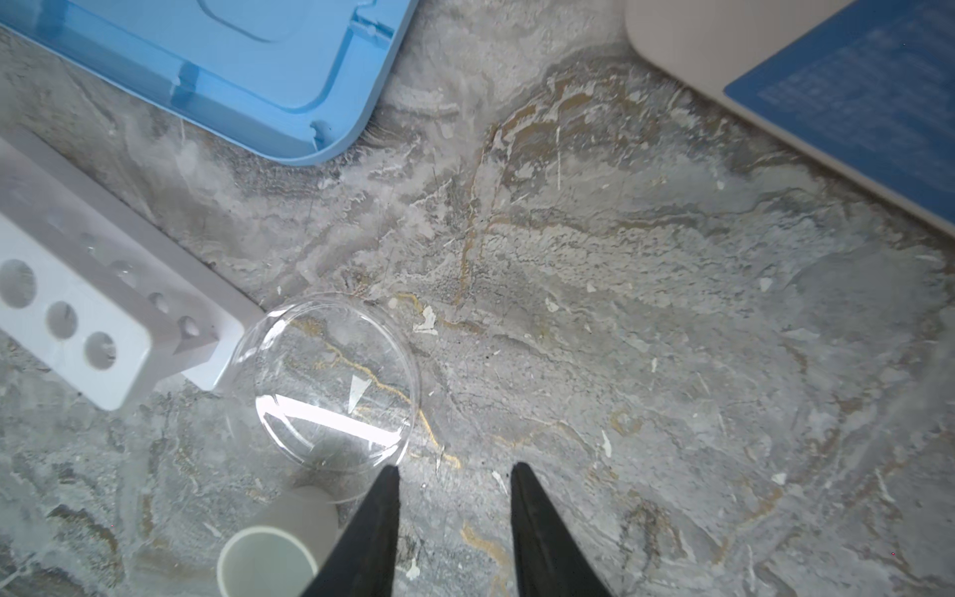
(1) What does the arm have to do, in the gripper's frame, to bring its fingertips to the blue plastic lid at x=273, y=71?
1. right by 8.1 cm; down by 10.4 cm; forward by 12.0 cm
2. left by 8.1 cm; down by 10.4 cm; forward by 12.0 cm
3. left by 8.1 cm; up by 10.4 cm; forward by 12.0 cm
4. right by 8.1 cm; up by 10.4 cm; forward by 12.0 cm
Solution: 3
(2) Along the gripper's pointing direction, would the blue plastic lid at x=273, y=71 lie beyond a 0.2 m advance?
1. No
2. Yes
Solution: 1
